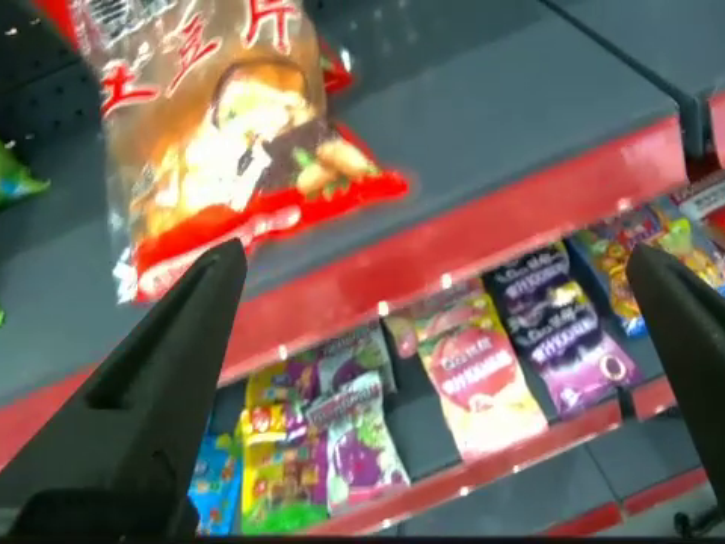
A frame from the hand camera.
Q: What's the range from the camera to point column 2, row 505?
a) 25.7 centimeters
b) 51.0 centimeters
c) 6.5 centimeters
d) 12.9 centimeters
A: c
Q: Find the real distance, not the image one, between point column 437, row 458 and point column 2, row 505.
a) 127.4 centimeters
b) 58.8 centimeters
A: b
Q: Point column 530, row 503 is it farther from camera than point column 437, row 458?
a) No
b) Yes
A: b
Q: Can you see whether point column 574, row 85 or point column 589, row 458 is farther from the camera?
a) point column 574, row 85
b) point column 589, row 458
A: b
